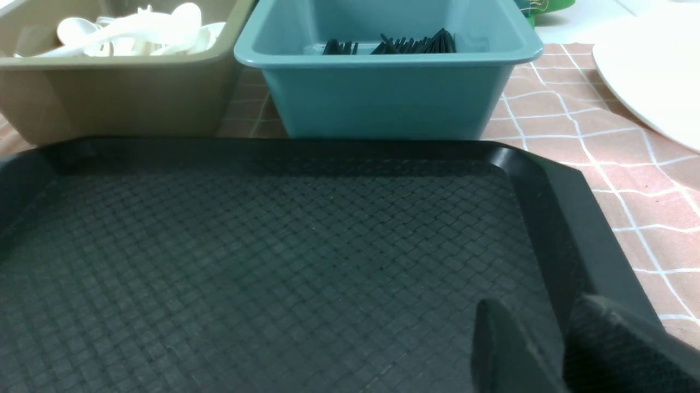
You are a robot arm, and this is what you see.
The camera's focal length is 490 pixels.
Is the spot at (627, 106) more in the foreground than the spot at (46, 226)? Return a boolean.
False
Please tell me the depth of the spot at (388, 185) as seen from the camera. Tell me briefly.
Close to 38.7 cm.
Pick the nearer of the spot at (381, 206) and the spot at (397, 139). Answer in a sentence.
The closer one is the spot at (381, 206).
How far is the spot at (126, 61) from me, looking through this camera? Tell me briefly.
About 36.5 cm from the camera.
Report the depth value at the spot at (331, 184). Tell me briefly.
Close to 38.9 cm.
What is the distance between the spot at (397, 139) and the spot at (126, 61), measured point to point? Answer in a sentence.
They're about 21.8 cm apart.
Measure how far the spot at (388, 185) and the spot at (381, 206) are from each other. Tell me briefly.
Best guess: 2.6 cm.
